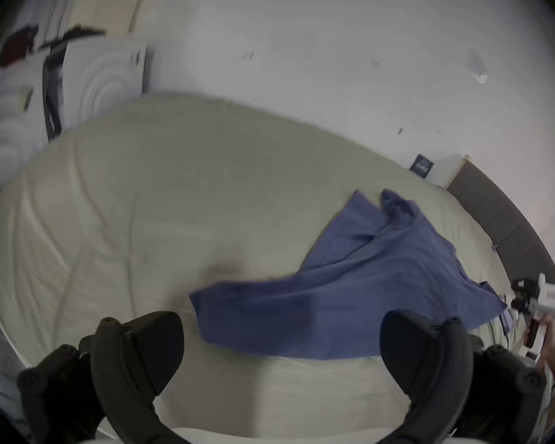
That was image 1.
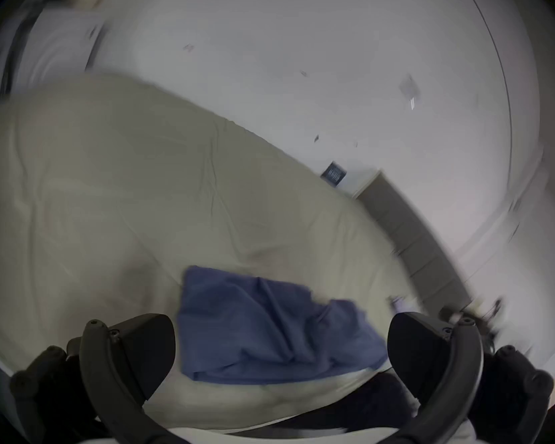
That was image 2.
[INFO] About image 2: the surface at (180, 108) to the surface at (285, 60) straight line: 27.0 in
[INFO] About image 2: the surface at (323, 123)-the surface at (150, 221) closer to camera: the surface at (150, 221)
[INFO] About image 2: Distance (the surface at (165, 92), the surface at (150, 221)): 24.6 in
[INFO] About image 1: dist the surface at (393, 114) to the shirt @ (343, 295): 44.3 in
